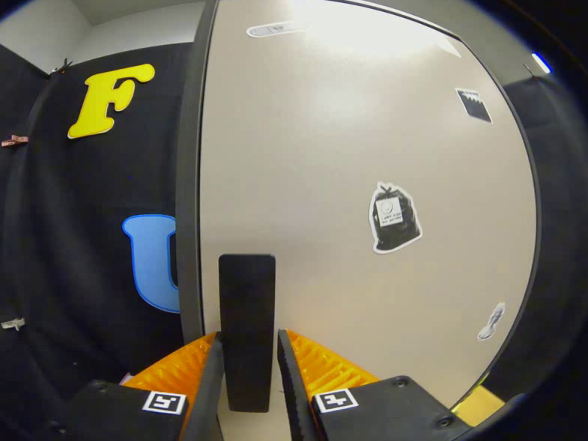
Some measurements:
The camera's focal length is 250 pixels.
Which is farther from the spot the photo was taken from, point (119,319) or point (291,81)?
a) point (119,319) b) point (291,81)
a)
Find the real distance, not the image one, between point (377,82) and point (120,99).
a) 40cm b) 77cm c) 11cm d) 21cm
b)
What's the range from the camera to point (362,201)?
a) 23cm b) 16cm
b)
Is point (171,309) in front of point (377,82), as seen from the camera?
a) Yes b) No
b)
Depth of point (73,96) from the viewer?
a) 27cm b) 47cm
b)
